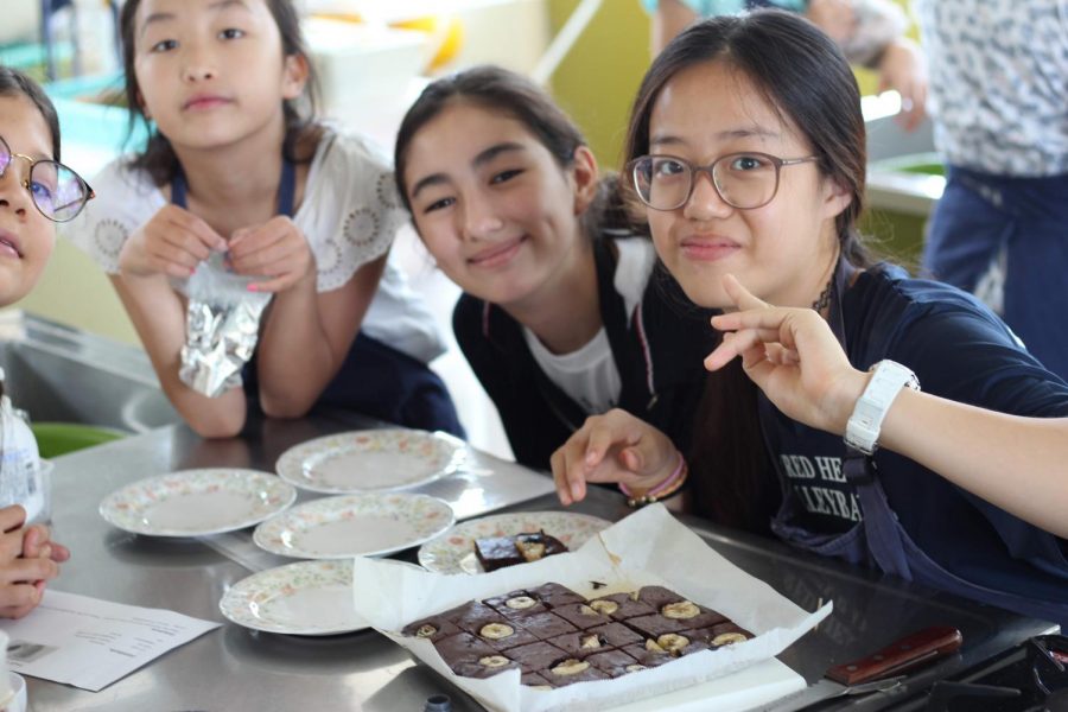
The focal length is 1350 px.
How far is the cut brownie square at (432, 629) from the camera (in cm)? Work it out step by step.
Edges: (404, 636), (452, 621)
Physical size: about 4.4 cm
Apparent size = sqrt((452 - 404)^2 + (636 - 621)^2) = 50 px
Distance = focal length * physical size / apparent size = 1350 * 4.4 / 50 = 118.8 cm
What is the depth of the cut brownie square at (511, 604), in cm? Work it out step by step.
Edges: (483, 601), (547, 610)
Physical size: about 5.9 cm
Apparent size = sqrt((547 - 483)^2 + (610 - 601)^2) = 65 px
Distance = focal length * physical size / apparent size = 1350 * 5.9 / 65 = 122.5 cm
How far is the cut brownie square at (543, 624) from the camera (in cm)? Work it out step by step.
Edges: (516, 624), (577, 630)
Physical size: about 5.3 cm
Apparent size = sqrt((577 - 516)^2 + (630 - 624)^2) = 61 px
Distance = focal length * physical size / apparent size = 1350 * 5.3 / 61 = 117.3 cm
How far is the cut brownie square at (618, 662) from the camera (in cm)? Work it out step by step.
Edges: (587, 659), (644, 668)
Physical size: about 4.8 cm
Apparent size = sqrt((644 - 587)^2 + (668 - 659)^2) = 58 px
Distance = focal length * physical size / apparent size = 1350 * 4.8 / 58 = 111.7 cm
